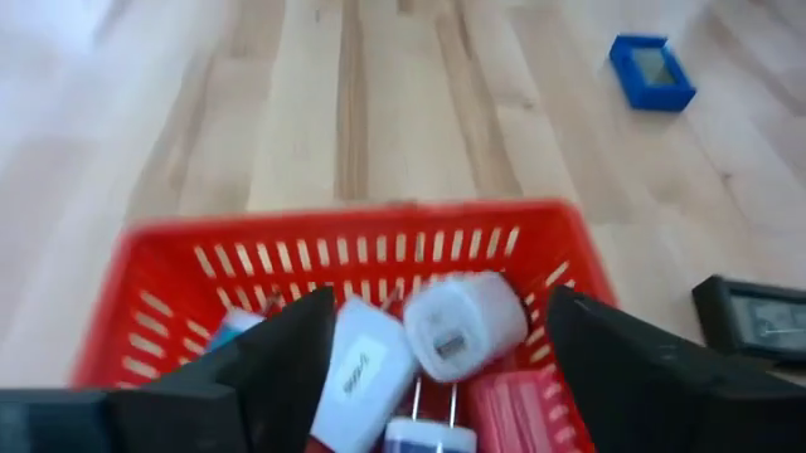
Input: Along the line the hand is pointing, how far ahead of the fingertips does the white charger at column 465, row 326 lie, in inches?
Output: around 0.6 inches
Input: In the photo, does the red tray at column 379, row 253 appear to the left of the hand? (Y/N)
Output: Y
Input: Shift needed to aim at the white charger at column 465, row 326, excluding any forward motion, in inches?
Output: 0.3 inches right and 0.7 inches down
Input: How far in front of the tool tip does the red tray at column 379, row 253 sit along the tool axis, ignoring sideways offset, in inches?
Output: around 1.7 inches
